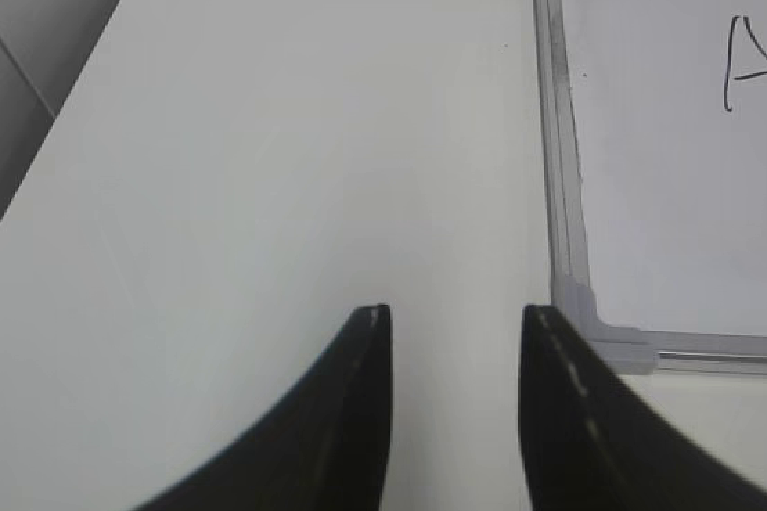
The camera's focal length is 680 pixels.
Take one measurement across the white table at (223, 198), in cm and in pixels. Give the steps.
Physical size ≈ 31.7 cm
Endpoints: (17, 198), (543, 198)
Size in the image = 543 − 17 = 526 px
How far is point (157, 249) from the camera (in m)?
0.391
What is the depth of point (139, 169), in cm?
42.7
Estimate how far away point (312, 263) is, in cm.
38.6
